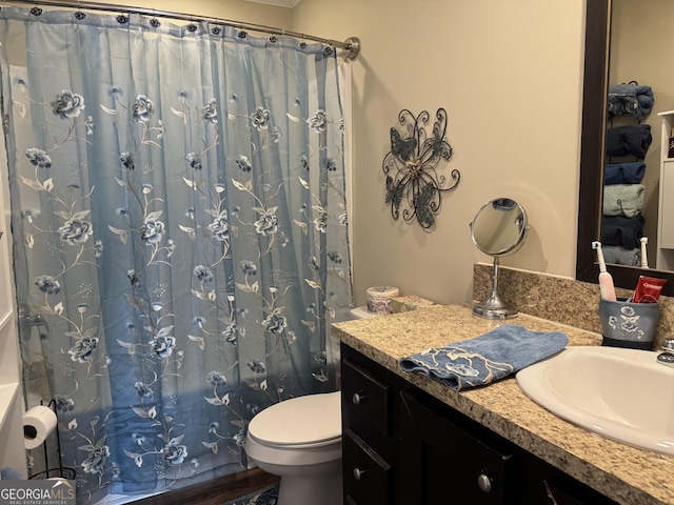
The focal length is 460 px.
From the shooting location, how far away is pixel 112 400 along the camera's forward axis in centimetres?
187

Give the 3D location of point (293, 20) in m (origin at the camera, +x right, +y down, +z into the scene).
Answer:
(-0.28, -1.49, 2.93)

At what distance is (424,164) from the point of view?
1.80m

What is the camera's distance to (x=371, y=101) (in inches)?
83.2

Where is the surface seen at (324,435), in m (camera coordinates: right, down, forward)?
(-0.04, 0.66, 1.65)

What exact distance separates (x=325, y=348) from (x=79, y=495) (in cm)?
119

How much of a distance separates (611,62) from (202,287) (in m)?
1.60

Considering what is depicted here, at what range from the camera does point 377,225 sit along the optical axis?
2.15 m

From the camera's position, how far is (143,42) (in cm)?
176

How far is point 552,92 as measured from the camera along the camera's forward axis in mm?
1289

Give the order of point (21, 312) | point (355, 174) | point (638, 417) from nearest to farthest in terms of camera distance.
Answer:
point (638, 417) < point (21, 312) < point (355, 174)

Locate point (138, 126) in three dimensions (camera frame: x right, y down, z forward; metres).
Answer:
(-0.77, -0.49, 1.77)

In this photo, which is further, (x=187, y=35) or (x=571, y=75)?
(x=187, y=35)

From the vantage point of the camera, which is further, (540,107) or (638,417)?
(540,107)

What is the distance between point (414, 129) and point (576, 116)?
0.71m

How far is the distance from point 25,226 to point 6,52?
2.02 feet

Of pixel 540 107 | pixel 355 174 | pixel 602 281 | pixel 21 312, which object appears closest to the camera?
pixel 602 281

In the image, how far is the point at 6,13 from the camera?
1.61 m

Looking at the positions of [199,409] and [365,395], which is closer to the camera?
[365,395]

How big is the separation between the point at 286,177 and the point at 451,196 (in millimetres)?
735

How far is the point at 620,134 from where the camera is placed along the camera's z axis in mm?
1139

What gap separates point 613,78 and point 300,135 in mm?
1234

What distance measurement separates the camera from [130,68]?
174cm
